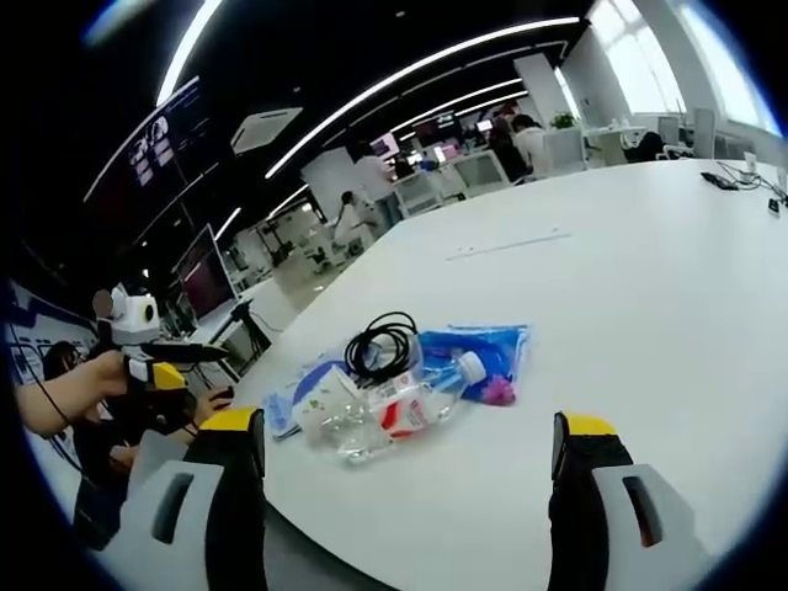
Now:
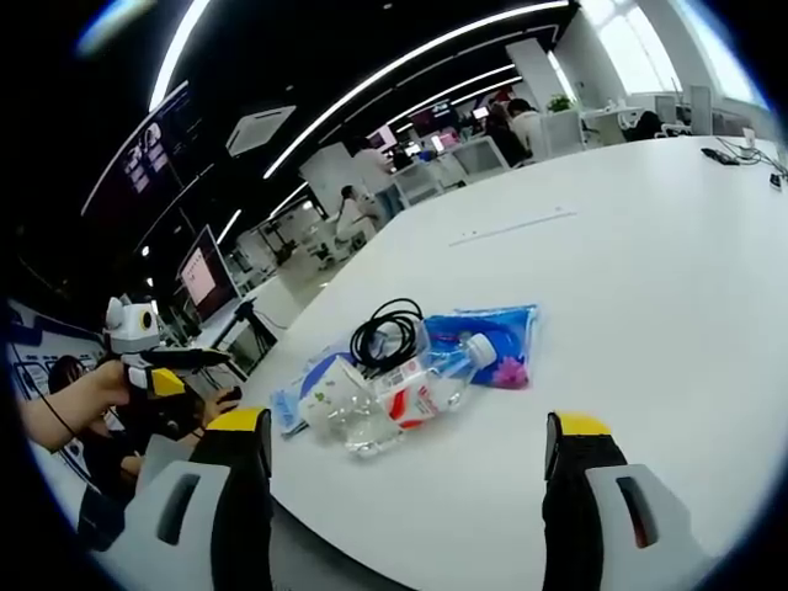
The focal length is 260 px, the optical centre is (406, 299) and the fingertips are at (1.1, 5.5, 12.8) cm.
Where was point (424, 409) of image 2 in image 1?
[414, 421]
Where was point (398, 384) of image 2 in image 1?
[391, 397]
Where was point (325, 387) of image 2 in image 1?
[320, 394]
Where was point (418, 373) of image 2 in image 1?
[410, 387]
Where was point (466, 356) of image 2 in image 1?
[457, 372]
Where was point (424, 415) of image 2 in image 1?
[414, 427]
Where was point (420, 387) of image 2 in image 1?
[412, 400]
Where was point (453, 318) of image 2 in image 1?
[446, 334]
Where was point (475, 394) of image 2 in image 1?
[465, 409]
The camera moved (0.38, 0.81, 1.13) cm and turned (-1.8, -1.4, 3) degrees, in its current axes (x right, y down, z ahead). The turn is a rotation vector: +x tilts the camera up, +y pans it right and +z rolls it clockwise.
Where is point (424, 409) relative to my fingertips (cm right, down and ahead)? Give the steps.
In image 1: (414, 421)
Lens distortion: small
Corrected for the turn = (414, 421) rotated by (1.8, 1.4, -3) degrees = (426, 411)
Shift in x = 426 - 424 = 2 px, too small to triangulate
Depth by eye: about 21.7 cm
Right of the camera: about 1.6 cm
Down from the camera: about 9.8 cm
From the fingertips = (right, down, depth) - fingertips = (1.6, 9.8, 21.7) - (1.1, 5.5, 12.8) = (0.5, 4.3, 8.9) cm
Would the fingertips close on that exact spot? no
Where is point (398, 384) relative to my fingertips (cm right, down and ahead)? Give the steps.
In image 1: (391, 397)
Lens distortion: small
Corrected for the turn = (391, 397) rotated by (1.8, 1.4, -3) degrees = (402, 388)
Shift in x = 402 - 398 = 4 px, too small to triangulate
Depth by eye: about 22.3 cm
Right of the camera: about -0.7 cm
Down from the camera: about 7.6 cm
From the fingertips = (right, down, depth) - fingertips = (-0.7, 7.6, 22.3) - (1.1, 5.5, 12.8) = (-1.8, 2.1, 9.5) cm
Would the fingertips close on that exact spot? no
